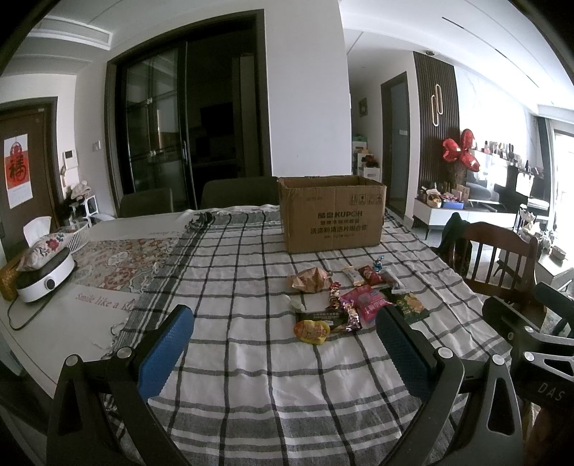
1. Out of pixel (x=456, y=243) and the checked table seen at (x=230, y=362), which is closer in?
The checked table seen at (x=230, y=362).
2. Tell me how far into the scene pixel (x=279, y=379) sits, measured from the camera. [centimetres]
22 centimetres.
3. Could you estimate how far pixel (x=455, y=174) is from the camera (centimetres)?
200 centimetres.
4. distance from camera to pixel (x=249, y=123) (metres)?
1.52 metres.
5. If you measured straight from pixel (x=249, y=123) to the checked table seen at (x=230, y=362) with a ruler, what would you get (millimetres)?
1682 millimetres.
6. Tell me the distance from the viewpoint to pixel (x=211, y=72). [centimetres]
135 centimetres.
